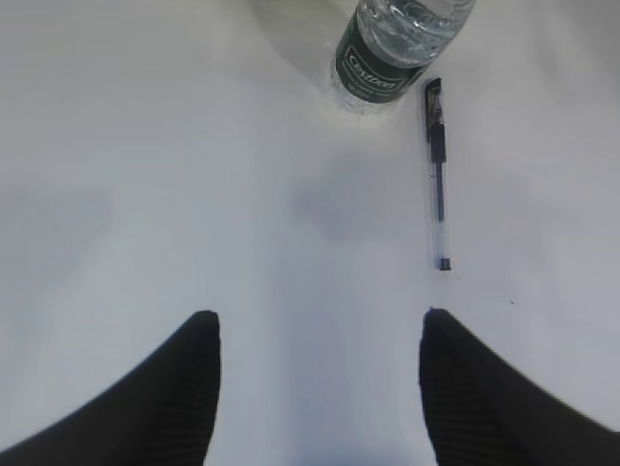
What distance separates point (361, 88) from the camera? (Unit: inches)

13.1 inches

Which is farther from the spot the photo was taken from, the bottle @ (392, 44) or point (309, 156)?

Point (309, 156)

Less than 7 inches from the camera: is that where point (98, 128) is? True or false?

False

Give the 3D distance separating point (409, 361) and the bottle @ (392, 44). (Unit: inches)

8.5 inches

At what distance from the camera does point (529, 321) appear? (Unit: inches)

14.9 inches

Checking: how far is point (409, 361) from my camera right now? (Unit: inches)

14.1 inches

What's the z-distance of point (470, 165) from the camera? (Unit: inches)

15.3 inches

